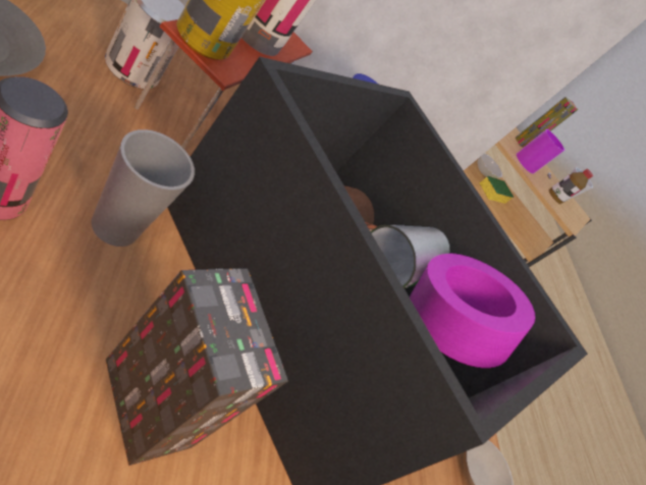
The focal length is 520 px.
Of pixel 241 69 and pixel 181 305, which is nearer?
pixel 181 305

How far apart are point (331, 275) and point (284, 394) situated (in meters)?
0.138

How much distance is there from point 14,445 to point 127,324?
0.140 meters

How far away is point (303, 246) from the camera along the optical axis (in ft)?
1.554

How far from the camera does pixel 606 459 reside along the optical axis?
234.9 cm

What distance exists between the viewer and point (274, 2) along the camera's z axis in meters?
0.629

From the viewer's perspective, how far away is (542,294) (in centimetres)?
58.0

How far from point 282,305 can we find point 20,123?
0.263 meters

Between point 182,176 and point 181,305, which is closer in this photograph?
point 181,305

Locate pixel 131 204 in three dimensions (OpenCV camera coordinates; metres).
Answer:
(-0.178, -0.036, 0.487)

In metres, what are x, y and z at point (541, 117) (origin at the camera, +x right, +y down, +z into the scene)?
(0.681, -0.389, 1.637)

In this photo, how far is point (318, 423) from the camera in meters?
0.481

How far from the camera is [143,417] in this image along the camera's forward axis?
0.414 meters

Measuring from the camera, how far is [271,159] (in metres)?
0.491

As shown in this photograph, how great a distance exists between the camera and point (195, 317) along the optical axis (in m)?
0.361

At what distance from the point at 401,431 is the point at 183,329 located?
19.1cm

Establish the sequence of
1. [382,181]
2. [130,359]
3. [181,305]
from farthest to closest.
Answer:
[382,181] > [130,359] > [181,305]

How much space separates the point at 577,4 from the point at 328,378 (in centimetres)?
75.7

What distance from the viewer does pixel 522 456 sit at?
1976 mm

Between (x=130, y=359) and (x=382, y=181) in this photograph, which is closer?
(x=130, y=359)

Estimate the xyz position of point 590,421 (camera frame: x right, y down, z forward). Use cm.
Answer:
(124.8, 83.5, 245.0)

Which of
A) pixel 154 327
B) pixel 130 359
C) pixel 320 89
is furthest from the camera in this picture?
pixel 320 89

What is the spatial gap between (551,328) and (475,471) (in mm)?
233
